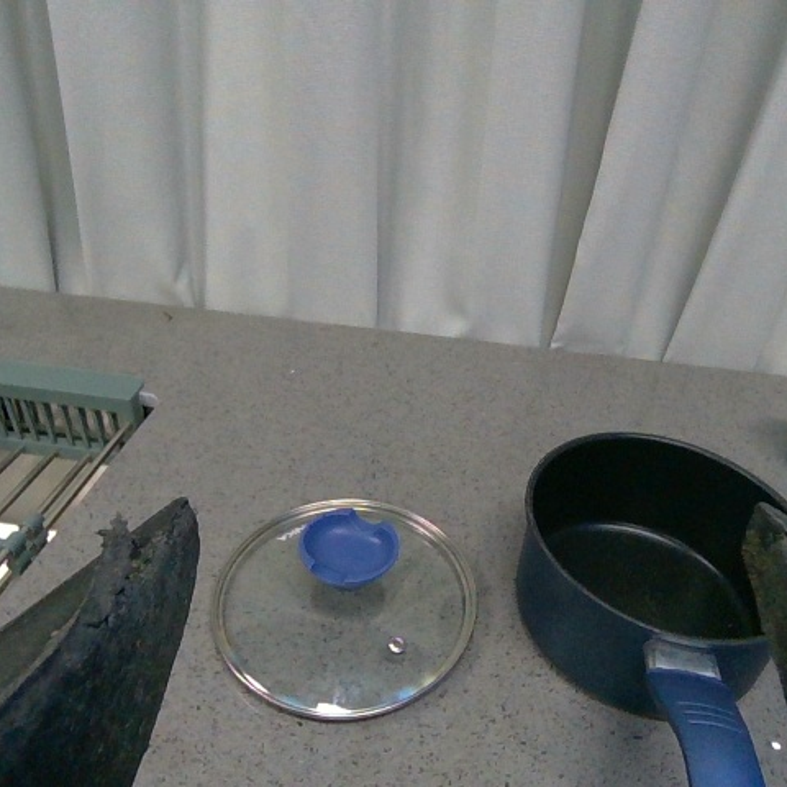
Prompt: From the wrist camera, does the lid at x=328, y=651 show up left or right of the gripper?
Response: Left

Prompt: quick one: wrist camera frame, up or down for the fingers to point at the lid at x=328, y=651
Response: Down

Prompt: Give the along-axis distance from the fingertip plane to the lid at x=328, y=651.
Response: 18.4 cm

